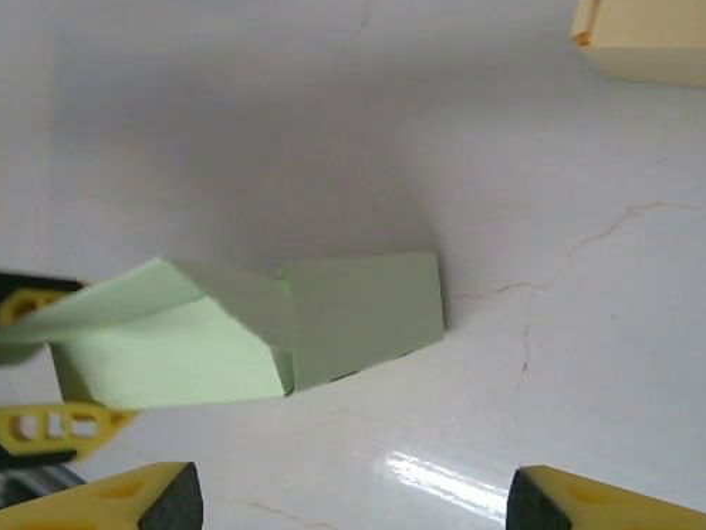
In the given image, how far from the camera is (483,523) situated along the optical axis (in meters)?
0.248

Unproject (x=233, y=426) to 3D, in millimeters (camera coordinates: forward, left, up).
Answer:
(349, 76, -103)

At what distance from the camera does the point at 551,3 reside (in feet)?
0.770

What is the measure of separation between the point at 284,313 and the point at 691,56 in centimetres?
14.7

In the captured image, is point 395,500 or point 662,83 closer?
point 662,83

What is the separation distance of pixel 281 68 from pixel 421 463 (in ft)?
0.756

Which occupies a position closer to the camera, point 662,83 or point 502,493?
point 662,83

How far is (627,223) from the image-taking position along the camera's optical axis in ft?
0.707

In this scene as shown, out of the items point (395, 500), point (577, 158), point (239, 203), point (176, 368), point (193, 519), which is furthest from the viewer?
point (239, 203)

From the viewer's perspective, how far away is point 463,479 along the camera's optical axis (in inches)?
10.00

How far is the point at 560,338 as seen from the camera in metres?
0.230

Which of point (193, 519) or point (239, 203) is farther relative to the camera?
point (239, 203)

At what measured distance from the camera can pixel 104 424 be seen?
23.8 centimetres

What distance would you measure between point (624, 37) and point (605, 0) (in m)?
0.014

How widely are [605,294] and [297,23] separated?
22.1 cm

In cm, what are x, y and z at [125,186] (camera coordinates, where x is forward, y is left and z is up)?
(42.4, 17.3, 5.9)

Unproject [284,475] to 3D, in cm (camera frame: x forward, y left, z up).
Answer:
(32.2, 4.0, -12.4)

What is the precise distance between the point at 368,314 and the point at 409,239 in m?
0.076

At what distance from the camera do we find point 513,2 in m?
0.244

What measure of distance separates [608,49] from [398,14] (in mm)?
124

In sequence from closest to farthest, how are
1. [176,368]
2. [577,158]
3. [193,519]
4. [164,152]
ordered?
[193,519] < [176,368] < [577,158] < [164,152]

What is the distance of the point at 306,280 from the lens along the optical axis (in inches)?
7.08

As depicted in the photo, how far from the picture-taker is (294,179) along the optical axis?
320 millimetres
